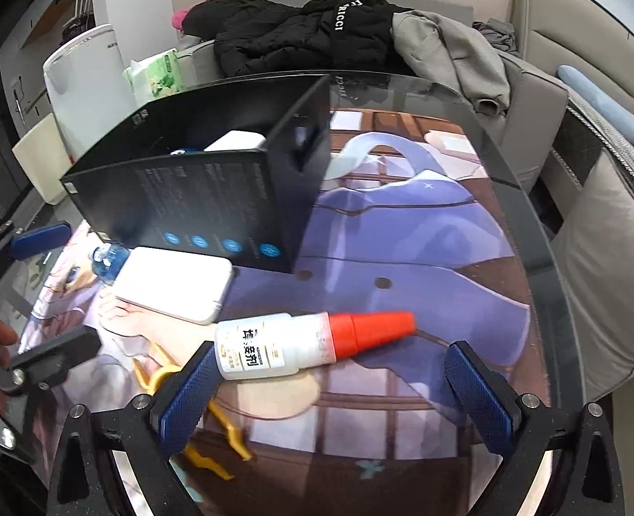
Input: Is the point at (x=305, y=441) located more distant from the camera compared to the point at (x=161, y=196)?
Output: No
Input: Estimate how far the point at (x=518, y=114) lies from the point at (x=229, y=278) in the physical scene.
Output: 33.6 in
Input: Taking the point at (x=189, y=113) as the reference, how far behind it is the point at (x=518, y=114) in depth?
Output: 13.1 in
